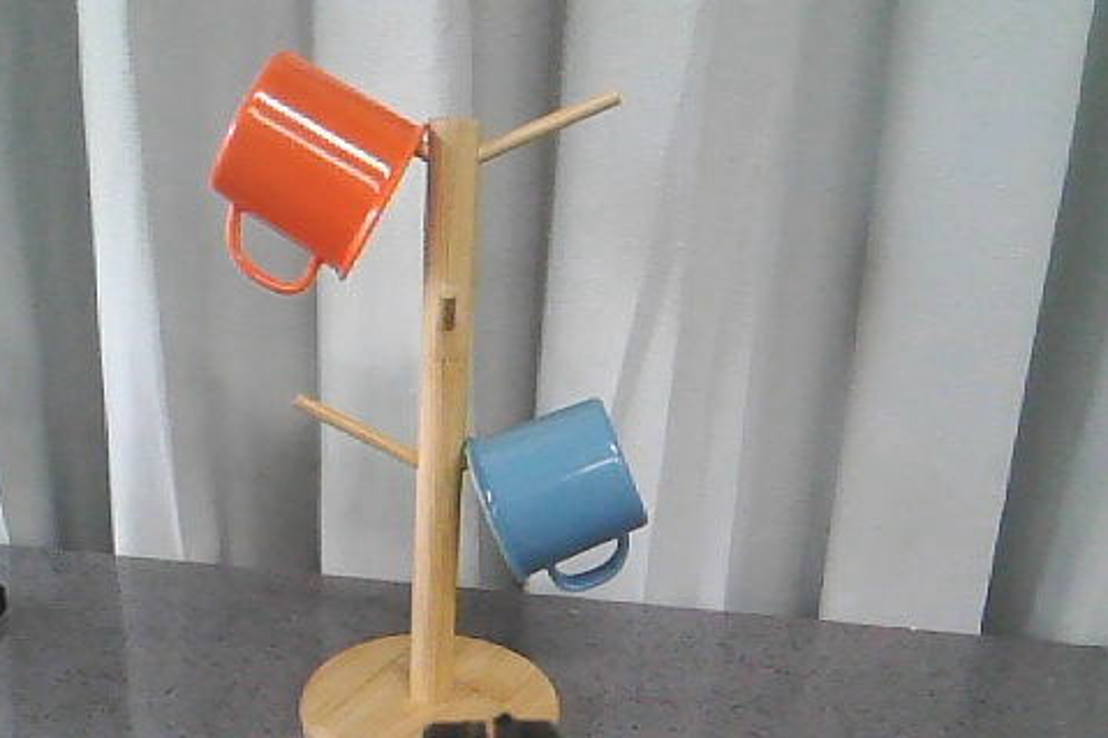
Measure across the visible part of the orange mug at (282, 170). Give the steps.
Physical size ≈ 6.9 cm
Endpoints: (224, 138), (376, 223)
Apparent size = √((376 - 224)² + (223 - 138)²) = 174 px
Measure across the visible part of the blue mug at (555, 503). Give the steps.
Physical size ≈ 6.8 cm
Endpoints: (490, 529), (630, 475)
Apparent size = √((630 - 490)² + (529 - 475)²) = 150 px
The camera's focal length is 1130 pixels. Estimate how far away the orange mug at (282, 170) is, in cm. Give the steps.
Depth = focal length × physical size / apparent size = 1130 × 6.9 / 174 = 44.8 cm
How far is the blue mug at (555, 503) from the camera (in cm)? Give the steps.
Depth = focal length × physical size / apparent size = 1130 × 6.8 / 150 = 51.2 cm
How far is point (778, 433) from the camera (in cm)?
66.7
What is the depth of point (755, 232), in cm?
61.5
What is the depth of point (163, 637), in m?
0.643
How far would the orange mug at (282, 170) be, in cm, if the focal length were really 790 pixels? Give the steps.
Depth = focal length × physical size / apparent size = 790 × 6.9 / 174 = 31.3 cm
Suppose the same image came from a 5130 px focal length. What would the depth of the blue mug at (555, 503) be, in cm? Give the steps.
Depth = focal length × physical size / apparent size = 5130 × 6.8 / 150 = 232.6 cm
